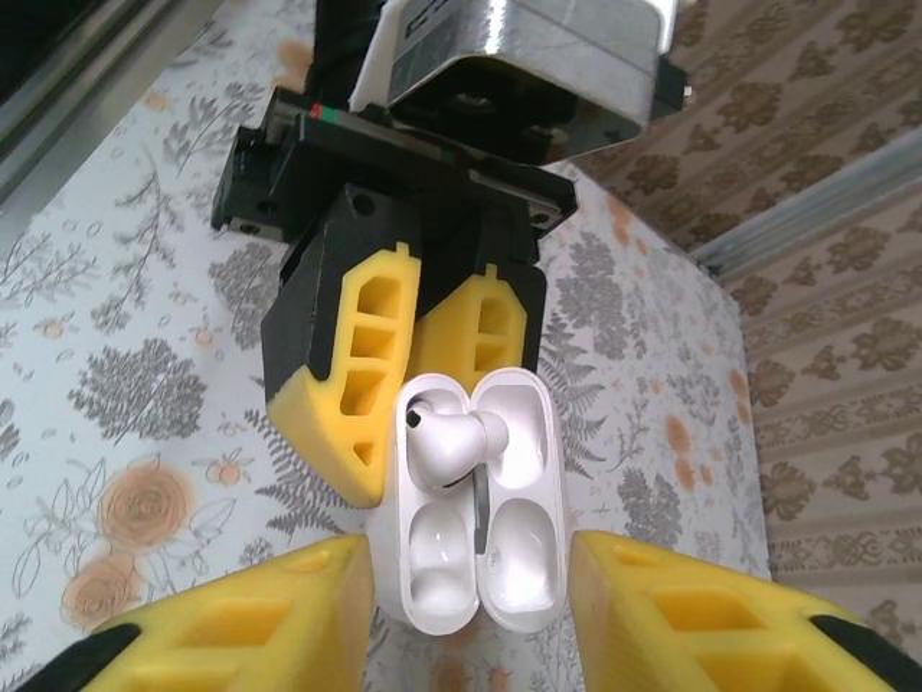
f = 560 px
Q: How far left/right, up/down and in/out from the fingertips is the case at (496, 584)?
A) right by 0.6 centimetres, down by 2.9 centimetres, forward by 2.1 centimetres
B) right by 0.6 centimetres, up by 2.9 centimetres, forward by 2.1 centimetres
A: A
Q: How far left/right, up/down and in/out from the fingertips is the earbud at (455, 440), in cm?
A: Left by 0.3 centimetres, up by 0.2 centimetres, forward by 3.1 centimetres.
